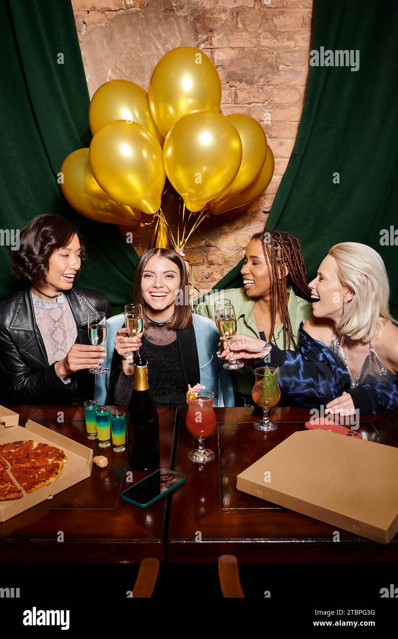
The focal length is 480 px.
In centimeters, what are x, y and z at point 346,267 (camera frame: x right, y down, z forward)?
(64, -22, 208)

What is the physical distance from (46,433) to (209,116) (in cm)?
145

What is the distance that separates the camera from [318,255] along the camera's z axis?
2.91 m

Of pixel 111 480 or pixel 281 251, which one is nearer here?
pixel 111 480

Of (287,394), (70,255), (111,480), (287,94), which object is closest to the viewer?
(111,480)

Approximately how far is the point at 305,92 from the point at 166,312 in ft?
5.37

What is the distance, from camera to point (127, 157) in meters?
2.11

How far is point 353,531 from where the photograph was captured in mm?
1109

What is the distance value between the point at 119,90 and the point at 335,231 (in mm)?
1440

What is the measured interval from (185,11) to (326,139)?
110 centimetres

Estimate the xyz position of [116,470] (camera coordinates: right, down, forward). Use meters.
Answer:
(-0.23, 0.43, 1.36)

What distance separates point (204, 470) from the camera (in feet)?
4.47

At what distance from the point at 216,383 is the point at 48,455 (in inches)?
44.4

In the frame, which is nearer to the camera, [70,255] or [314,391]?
[314,391]

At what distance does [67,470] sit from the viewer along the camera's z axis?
51.3 inches

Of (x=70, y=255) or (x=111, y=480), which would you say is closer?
(x=111, y=480)

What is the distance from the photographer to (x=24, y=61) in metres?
2.67

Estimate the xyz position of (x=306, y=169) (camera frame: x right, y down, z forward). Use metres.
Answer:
(0.63, -0.88, 2.82)

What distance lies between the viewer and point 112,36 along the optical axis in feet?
9.28

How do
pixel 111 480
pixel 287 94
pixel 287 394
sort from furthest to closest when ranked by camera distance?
pixel 287 94 → pixel 287 394 → pixel 111 480

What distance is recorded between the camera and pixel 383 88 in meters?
2.68

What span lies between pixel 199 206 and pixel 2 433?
1374 mm

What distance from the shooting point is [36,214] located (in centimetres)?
291
